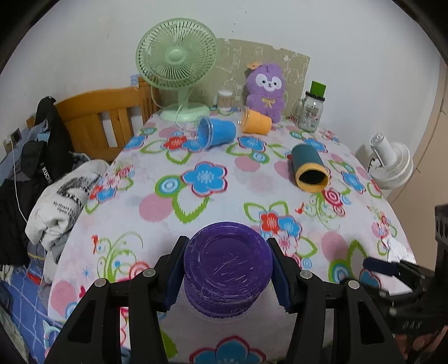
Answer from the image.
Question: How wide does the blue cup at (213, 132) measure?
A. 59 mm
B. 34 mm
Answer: A. 59 mm

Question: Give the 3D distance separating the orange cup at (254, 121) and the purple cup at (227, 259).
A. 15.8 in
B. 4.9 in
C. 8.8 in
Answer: A. 15.8 in

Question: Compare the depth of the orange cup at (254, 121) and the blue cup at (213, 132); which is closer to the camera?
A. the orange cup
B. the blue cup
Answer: B. the blue cup

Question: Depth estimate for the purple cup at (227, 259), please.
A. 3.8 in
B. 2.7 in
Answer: A. 3.8 in

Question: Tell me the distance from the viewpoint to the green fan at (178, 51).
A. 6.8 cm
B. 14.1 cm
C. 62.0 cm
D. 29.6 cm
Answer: D. 29.6 cm

